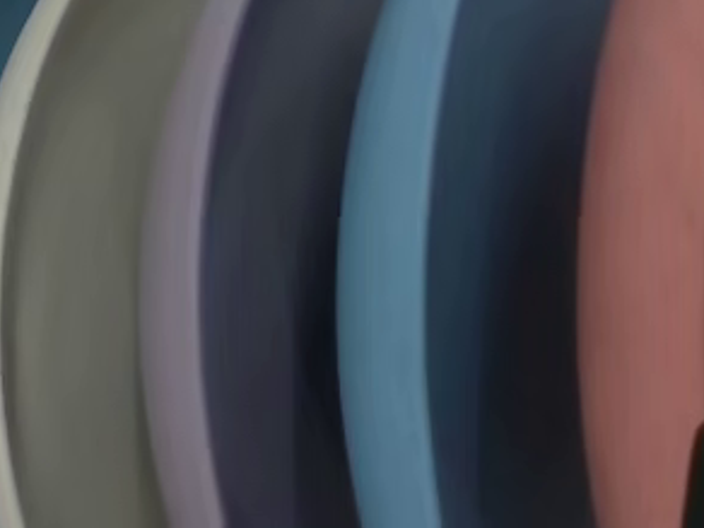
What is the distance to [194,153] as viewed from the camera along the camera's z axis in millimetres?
227

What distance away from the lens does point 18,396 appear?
0.247m

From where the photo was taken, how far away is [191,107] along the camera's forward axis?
23.2 cm

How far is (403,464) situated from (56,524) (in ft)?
0.248

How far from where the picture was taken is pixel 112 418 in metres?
0.268

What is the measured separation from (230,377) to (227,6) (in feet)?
0.199

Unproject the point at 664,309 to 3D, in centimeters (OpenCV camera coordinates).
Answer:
(3.6, 0.5, 17.5)

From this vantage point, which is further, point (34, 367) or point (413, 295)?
point (34, 367)

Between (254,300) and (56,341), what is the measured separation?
0.127 ft

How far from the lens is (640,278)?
177mm

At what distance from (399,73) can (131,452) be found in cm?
10.0

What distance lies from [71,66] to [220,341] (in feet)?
0.224

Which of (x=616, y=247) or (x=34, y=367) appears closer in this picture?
(x=616, y=247)

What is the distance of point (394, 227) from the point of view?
20.5 cm

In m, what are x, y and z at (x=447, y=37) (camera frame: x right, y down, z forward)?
(0.013, -0.032, 0.205)

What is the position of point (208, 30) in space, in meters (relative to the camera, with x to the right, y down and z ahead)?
(-0.023, -0.038, 0.240)

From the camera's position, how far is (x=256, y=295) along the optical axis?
0.799 ft

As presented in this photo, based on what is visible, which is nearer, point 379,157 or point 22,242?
point 379,157

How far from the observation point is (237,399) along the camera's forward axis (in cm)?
23.8

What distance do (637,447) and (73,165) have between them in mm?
125

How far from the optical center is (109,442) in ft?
0.879
